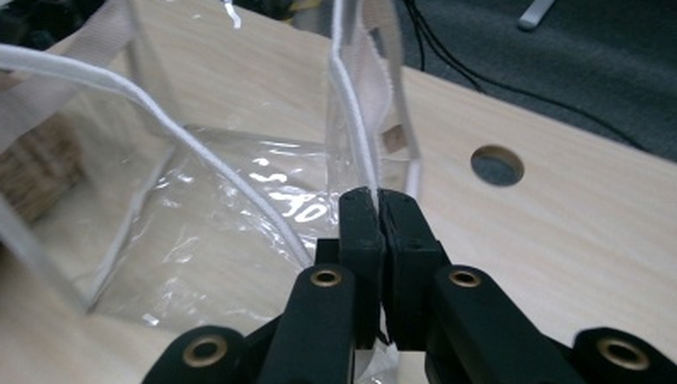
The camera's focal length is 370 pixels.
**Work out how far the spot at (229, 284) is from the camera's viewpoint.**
29.8 cm

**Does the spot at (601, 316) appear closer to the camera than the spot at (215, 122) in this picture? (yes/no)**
yes

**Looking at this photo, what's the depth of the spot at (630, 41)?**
141.4 cm

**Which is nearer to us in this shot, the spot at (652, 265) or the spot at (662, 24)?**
the spot at (652, 265)

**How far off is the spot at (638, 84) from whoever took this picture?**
129.2 cm

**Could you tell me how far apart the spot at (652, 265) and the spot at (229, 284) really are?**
33.9 cm

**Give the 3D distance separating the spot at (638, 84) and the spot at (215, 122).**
152.2 cm

